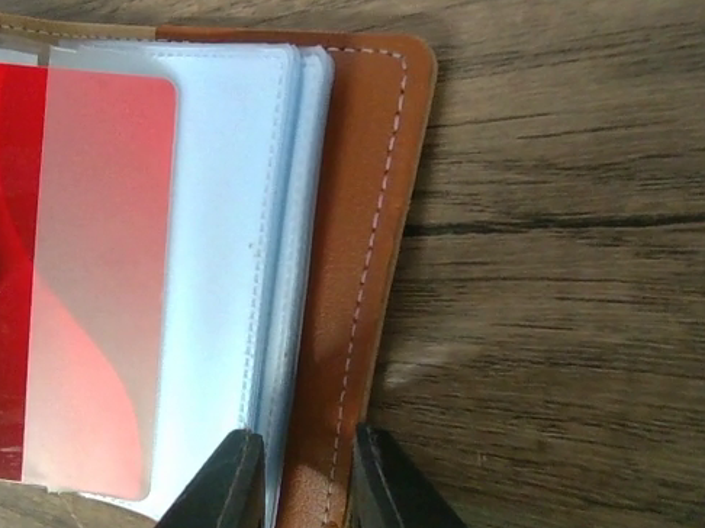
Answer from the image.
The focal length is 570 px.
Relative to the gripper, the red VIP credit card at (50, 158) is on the left.
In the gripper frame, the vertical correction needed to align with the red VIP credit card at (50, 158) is 4.4 cm up.
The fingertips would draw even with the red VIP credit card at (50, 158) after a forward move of 3.3 cm.
